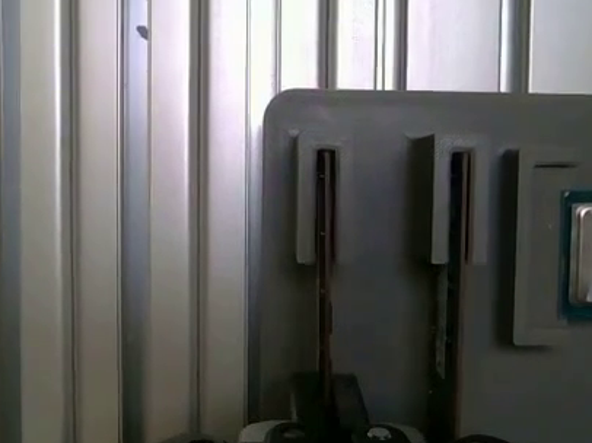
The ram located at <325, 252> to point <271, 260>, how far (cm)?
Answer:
1.8 cm
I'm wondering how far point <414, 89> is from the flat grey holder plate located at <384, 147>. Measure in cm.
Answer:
2.4 cm
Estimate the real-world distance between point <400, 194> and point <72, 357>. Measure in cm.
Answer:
11.3 cm
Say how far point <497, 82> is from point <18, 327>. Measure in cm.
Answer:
16.9 cm
